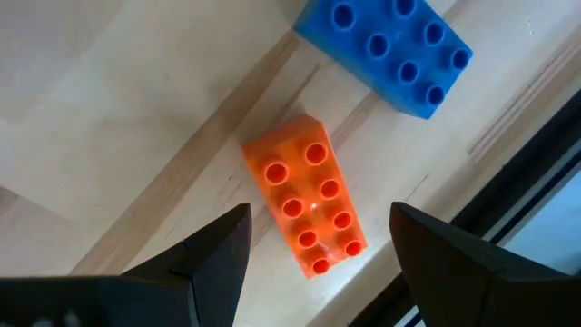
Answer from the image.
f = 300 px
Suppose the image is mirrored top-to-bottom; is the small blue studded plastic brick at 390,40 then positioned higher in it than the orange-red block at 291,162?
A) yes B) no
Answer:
B
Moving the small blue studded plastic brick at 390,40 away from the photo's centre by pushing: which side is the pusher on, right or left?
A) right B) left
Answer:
B
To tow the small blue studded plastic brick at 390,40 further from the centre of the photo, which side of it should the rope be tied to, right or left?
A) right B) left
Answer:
A
